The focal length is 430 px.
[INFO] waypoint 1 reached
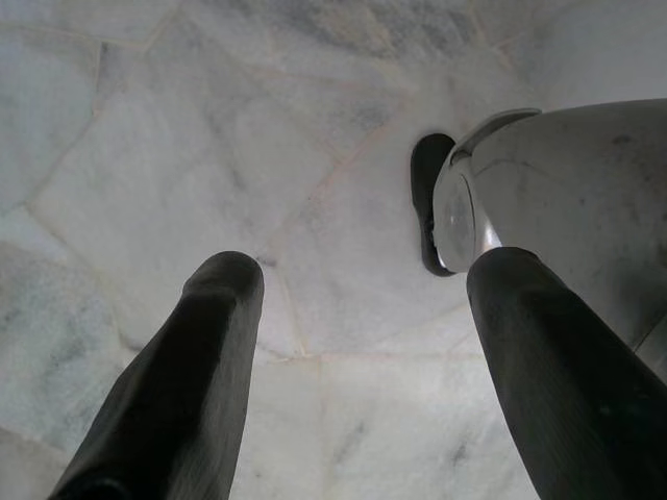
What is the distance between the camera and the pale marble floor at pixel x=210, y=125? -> ~57.6 cm
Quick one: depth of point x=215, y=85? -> ~56.8 cm
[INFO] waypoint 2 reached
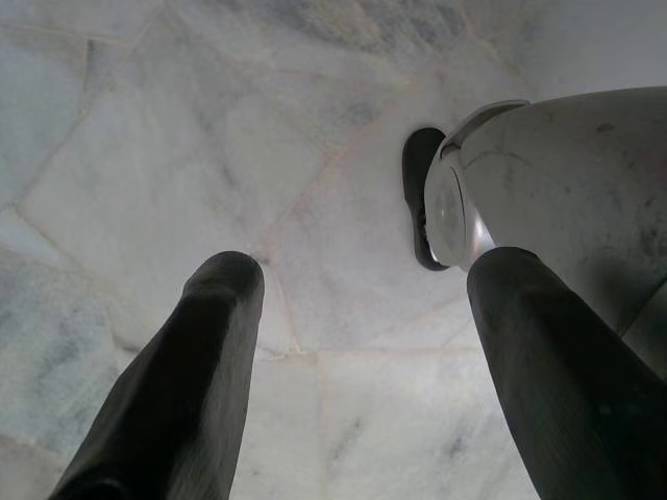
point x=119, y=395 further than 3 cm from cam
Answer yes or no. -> yes
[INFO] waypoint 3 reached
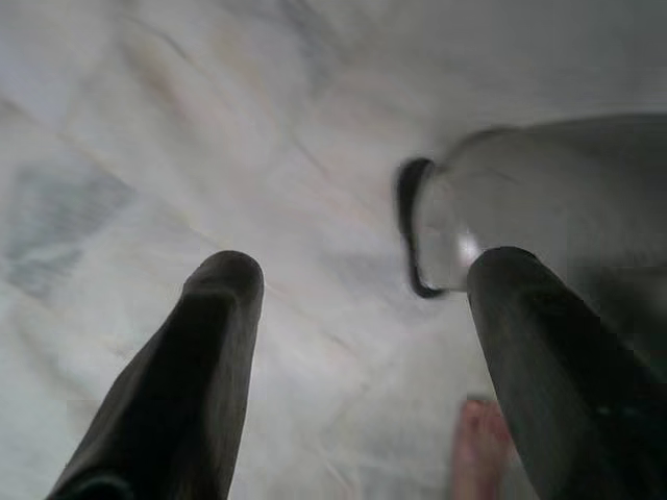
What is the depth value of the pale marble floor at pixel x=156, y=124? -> ~57.8 cm
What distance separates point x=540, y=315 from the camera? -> ~7.1 cm
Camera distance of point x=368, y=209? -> ~57.9 cm
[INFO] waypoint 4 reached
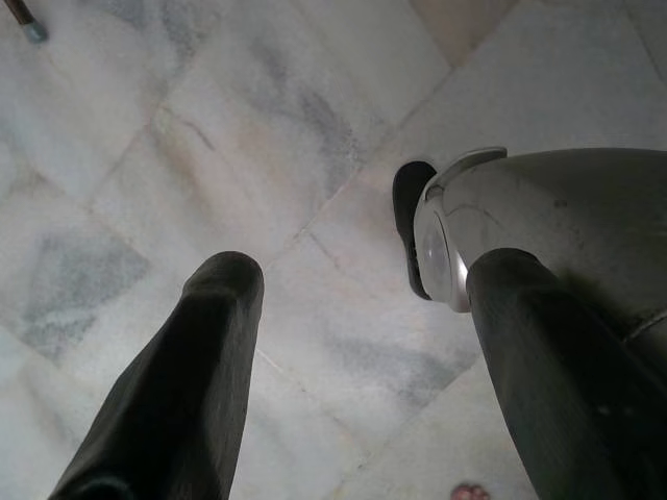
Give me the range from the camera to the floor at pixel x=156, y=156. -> ~59.9 cm
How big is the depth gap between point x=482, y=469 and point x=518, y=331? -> ~55.1 cm
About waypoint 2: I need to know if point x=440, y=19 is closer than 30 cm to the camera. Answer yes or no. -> no
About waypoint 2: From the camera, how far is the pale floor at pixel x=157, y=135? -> ~57.7 cm
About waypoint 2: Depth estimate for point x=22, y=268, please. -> ~61.5 cm
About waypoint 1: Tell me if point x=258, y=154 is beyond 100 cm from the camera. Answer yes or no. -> no
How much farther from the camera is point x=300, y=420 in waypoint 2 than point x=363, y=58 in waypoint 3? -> 8.9 cm
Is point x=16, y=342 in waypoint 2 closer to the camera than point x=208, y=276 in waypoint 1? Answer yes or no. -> no
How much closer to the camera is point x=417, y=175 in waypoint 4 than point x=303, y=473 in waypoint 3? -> 8.5 cm
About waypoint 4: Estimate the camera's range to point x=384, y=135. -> ~57.4 cm
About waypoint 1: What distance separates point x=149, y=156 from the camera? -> ~58.7 cm
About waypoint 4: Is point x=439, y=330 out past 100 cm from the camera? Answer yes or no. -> no
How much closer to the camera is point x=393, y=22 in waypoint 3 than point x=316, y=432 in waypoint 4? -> 10.4 cm
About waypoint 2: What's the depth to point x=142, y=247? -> ~60.6 cm
